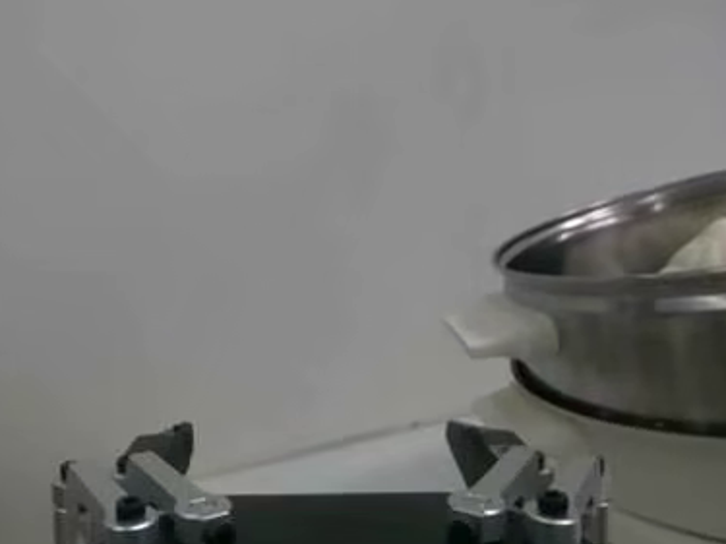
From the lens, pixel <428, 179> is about 27 inches away.
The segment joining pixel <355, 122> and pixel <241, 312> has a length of 9 inches.
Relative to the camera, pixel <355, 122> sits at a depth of 27 inches.
